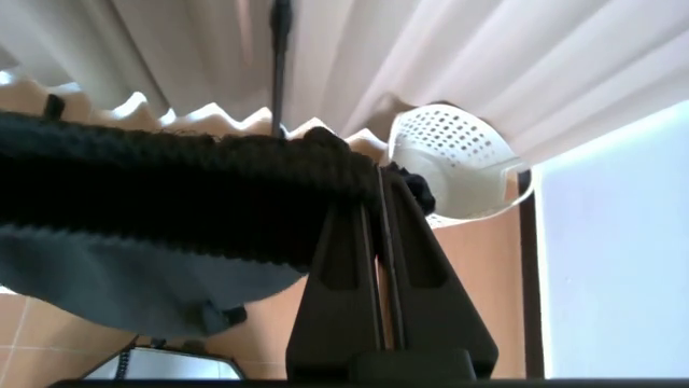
Which has the lower depth value, point (650,111) or point (571,316)? Point (650,111).
Work out how far point (547,365) is from the camera's viewpoint. Around 47.8 inches.
Determine whether point (595,65) or point (329,86) is closer to the camera. Point (595,65).
Work out how far point (650,111) is from point (329,86). Around 35.7 inches.
Which one is less deep in the scene, point (577,81) or point (591,308)? Point (577,81).
